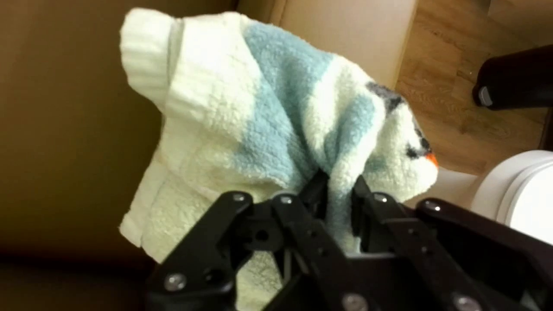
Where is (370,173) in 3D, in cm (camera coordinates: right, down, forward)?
(4.6, 0.9, 15.7)

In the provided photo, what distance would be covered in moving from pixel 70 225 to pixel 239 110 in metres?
0.34

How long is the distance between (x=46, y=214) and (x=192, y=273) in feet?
1.20

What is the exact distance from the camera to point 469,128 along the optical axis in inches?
46.46

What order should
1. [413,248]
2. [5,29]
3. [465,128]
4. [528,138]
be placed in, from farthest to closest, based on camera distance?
[528,138] > [465,128] > [5,29] > [413,248]

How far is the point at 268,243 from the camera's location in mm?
123

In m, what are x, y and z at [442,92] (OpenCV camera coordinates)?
(0.582, -0.227, 1.125)

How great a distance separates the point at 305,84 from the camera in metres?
0.15

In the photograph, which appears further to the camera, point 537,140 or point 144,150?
point 537,140

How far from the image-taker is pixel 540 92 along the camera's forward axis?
100.4 centimetres

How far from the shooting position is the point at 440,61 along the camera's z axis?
3.650ft

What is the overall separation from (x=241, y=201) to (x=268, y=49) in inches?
3.00

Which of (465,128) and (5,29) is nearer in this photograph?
(5,29)

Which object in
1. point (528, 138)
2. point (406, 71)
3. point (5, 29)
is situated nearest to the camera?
point (5, 29)

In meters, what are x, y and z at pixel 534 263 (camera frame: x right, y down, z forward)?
(0.076, 0.032, 0.094)

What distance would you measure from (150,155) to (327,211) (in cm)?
29.4

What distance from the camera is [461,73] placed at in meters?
1.15

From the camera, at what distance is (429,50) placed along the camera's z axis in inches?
42.98

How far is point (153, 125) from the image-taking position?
14.75 inches

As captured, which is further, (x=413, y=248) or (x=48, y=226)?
(x=48, y=226)

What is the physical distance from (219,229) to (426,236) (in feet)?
0.21

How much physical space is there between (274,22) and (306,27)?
0.068 ft

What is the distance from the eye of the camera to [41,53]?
326 mm
